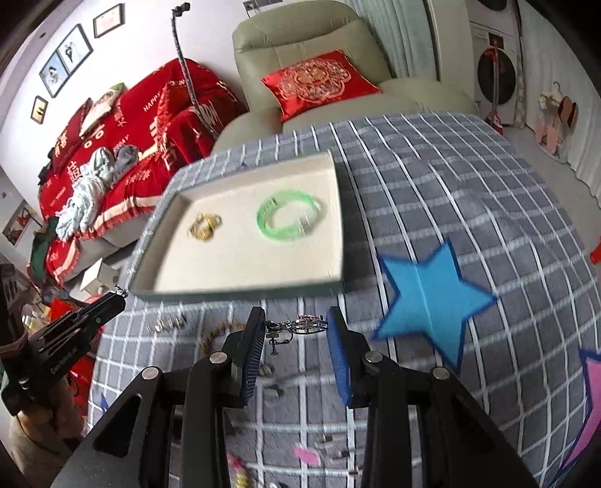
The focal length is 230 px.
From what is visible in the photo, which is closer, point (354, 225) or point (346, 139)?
point (354, 225)

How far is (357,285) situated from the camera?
0.21m

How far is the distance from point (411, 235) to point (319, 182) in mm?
151

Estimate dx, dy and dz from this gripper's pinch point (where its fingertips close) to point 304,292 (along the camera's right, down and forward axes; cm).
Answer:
(0.8, -0.4, 7.7)

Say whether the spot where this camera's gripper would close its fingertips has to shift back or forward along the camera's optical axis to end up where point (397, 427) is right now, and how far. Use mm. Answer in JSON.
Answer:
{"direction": "back", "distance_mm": 85}

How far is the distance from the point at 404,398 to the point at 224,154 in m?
0.55

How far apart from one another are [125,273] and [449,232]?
0.51 meters

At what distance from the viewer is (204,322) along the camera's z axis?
0.24 metres

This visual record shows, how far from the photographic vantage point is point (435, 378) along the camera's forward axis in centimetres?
6.2

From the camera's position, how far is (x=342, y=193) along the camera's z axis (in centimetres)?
29.0

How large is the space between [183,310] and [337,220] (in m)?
0.22

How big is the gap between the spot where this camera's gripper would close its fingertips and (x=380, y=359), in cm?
6.3

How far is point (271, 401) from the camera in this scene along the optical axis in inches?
6.75

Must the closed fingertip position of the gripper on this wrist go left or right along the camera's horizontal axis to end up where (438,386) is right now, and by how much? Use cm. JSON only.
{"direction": "right", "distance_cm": 4.8}

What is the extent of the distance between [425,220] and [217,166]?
1.384ft

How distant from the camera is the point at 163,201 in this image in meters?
0.45

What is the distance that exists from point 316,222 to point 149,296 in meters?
0.24

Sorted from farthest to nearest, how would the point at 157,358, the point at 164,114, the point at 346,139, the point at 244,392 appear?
1. the point at 164,114
2. the point at 346,139
3. the point at 157,358
4. the point at 244,392

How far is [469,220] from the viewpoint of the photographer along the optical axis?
0.21 m

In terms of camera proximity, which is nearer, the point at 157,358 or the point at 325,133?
the point at 157,358

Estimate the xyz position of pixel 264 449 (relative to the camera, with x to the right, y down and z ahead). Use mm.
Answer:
(-25, 165, 145)

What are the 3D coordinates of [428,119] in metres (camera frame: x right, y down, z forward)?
(0.273, -0.278, 0.350)

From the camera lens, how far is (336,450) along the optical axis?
0.433 ft

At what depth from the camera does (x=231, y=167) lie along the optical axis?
1.430ft

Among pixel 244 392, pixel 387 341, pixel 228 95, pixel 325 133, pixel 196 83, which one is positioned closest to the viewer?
pixel 244 392

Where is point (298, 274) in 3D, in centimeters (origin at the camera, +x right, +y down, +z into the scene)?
(0.4, 1.9, 23.8)

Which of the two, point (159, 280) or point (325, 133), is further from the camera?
point (325, 133)
